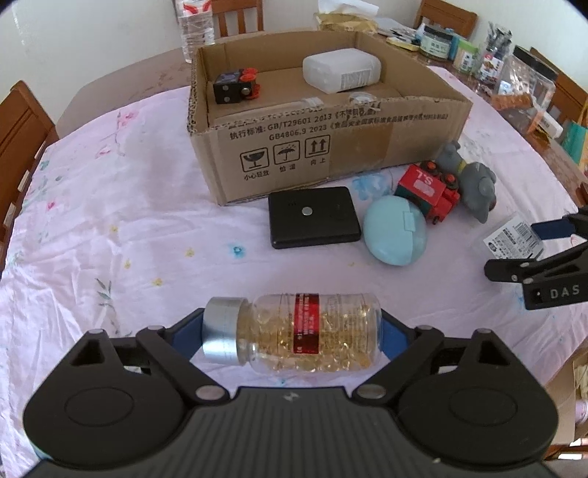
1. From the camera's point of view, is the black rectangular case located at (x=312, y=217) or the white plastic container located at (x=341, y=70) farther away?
white plastic container
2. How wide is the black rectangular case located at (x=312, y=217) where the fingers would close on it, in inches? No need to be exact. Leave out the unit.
3
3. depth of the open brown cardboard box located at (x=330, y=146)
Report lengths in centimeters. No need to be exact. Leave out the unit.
20
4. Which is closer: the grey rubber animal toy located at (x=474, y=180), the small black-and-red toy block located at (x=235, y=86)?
grey rubber animal toy
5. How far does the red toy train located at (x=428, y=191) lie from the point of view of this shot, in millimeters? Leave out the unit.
197
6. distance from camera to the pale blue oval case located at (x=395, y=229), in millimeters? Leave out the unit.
185
